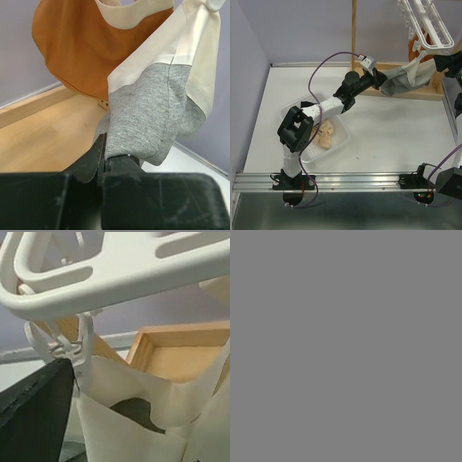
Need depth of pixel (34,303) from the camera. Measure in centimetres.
16.7 centimeters.
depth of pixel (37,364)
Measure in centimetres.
95.7 centimeters.
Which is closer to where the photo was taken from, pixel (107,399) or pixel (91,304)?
Pixel (91,304).
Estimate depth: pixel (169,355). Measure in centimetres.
73.4 centimeters.
